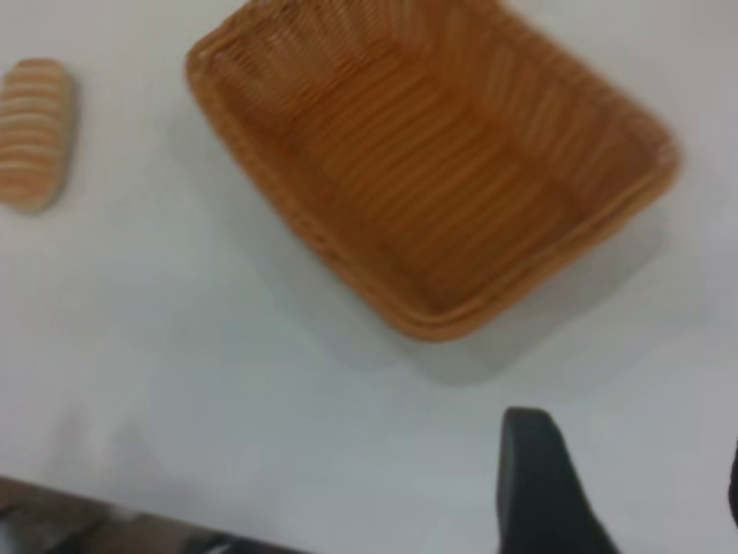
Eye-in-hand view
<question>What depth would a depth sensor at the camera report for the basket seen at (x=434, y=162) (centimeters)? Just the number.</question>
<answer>51.2</answer>
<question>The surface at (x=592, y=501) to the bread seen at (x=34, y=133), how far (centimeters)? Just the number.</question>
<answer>51.0</answer>
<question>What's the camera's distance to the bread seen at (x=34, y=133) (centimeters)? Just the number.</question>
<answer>58.9</answer>
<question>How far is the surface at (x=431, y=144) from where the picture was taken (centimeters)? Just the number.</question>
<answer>51.9</answer>
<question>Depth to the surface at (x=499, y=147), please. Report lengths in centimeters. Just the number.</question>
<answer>50.7</answer>
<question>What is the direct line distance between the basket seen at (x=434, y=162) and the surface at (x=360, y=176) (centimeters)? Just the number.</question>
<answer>5.5</answer>
